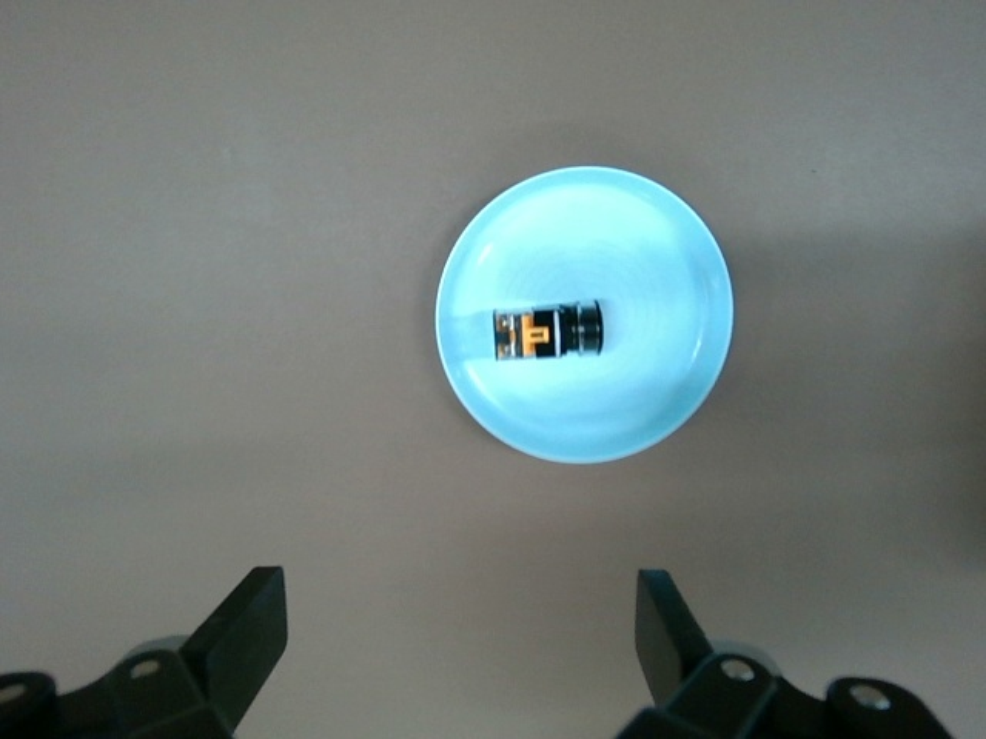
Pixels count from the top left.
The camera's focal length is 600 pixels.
Please say if the switch near (544, 330) is on the left or right of the tool. right
How far away along the pointing direction is the switch near (544, 330) from the gripper fingertips? Report lengths in centimetres. Digits only. 19.6
